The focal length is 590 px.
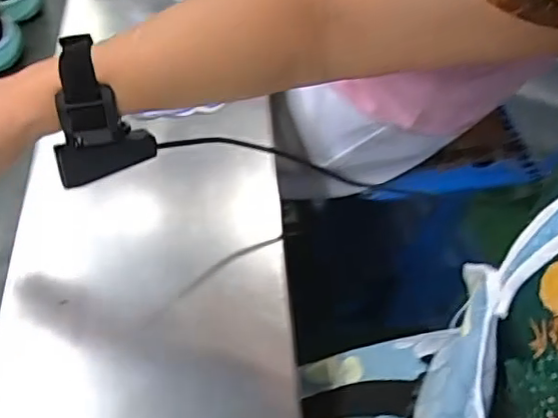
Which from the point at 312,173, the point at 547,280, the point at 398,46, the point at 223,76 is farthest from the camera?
the point at 312,173

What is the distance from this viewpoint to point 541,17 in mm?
273

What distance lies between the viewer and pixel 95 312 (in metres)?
0.636

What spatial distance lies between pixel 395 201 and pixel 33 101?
567 millimetres

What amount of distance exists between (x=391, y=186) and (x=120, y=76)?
513mm

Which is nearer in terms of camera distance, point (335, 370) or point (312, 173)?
point (335, 370)

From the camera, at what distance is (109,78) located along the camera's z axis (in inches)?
13.85

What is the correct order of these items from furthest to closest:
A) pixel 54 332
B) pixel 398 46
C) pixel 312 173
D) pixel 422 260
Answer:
pixel 422 260 > pixel 312 173 > pixel 54 332 > pixel 398 46

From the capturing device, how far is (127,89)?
35.6cm

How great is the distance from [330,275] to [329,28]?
0.598 meters

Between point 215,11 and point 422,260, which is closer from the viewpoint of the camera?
point 215,11

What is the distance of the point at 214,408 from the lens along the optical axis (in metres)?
0.706

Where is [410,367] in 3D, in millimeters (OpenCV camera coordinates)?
(103, 129, 495)

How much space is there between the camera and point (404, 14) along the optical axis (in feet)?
1.027

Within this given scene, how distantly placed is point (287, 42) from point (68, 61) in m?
0.133

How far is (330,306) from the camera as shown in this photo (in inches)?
38.31

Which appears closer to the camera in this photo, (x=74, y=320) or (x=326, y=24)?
(x=326, y=24)

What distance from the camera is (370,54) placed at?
1.089 ft

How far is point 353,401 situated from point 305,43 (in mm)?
303

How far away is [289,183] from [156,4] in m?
0.276

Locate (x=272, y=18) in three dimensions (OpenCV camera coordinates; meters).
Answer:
(-0.005, -0.107, 0.339)

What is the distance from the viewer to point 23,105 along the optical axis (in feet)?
1.150

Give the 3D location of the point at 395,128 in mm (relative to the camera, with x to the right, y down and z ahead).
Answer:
(134, -95, 734)
